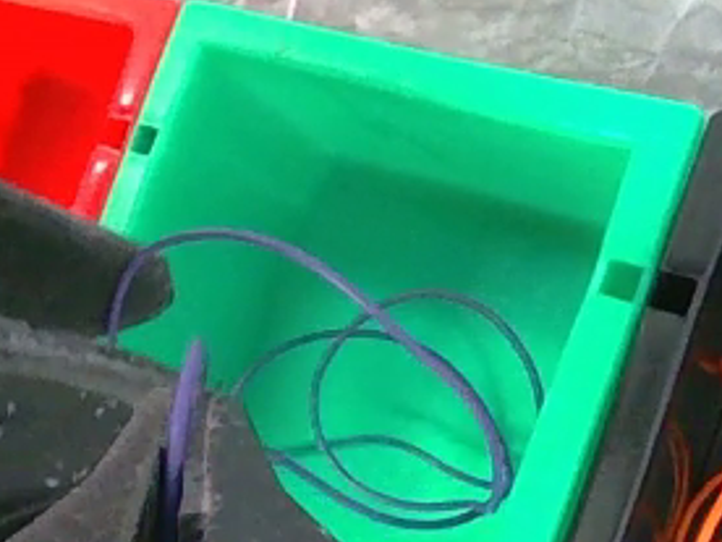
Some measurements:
1. The surface at column 294, row 456 and the surface at column 19, row 294: which is further from the camera? Format: JSON
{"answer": "surface at column 294, row 456"}
2. Please report the distance between the lens and the surface at column 349, row 459. Report lengths in cm. Format: JSON
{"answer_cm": 30.5}
3. How far is the surface at column 283, row 111 from the surface at column 150, row 132 in cm? Format: JSON
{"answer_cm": 3.9}
